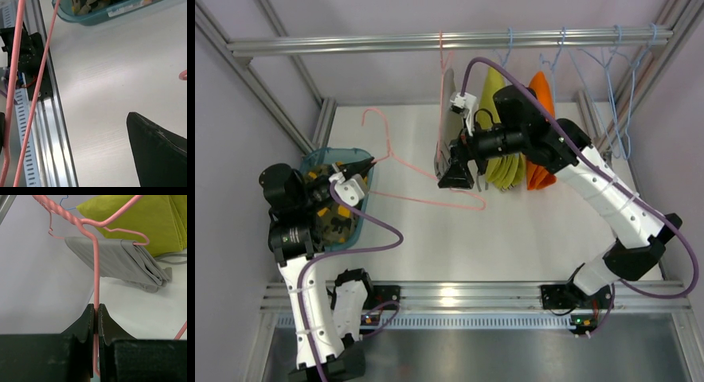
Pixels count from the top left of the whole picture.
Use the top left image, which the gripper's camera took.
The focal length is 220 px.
How far must the jaws travel forward to reach the level of the teal basket at (138, 3) in cm? Use a full sentence.
The remaining forward travel before the fingers are even with the teal basket at (138, 3) is 38.4 centimetres.
I need to line up with the teal basket at (138, 3). How far sideways in cm? Use a full sentence.
The horizontal offset in the image from the tool tip to the teal basket at (138, 3) is 15.9 centimetres right.
